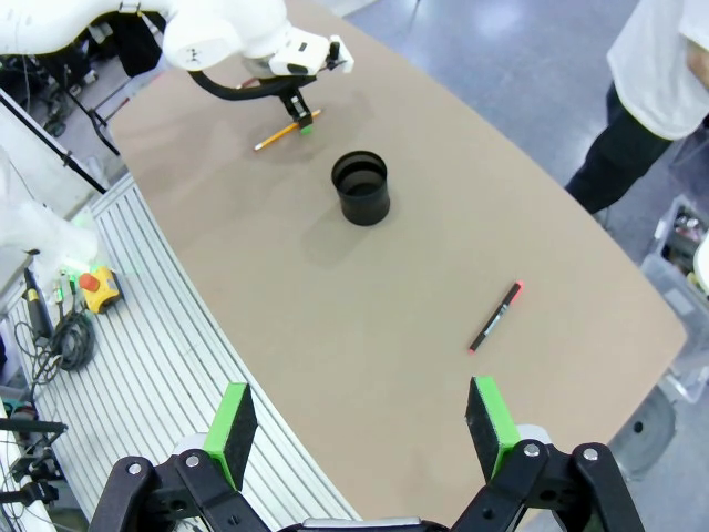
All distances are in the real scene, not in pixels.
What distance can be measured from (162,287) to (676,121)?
4.099 ft

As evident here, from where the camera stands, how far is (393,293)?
616 mm

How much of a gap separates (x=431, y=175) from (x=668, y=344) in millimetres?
512

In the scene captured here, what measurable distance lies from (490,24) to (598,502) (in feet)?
8.530

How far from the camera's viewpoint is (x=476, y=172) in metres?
0.661

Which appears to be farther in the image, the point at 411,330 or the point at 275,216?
the point at 275,216

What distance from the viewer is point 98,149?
2047 millimetres

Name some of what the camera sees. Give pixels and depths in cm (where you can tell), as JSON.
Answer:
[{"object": "holder", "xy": [361, 188]}, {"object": "red button", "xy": [93, 288], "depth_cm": 76.2}, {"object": "black pen", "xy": [493, 317], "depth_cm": 57.8}]

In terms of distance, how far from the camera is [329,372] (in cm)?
59.0

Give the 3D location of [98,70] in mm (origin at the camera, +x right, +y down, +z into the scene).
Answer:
(-1952, -1560, 2309)

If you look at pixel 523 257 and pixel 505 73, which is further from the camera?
pixel 505 73

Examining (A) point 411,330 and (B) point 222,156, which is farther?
(B) point 222,156

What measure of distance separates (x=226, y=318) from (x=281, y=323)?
9.7 centimetres

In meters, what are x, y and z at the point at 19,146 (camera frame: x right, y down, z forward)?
(-1.548, -0.596, 1.306)

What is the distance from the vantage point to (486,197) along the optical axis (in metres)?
0.645

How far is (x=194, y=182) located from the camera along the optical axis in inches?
28.64

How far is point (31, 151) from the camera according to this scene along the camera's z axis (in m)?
1.388

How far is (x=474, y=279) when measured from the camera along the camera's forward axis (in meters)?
0.606
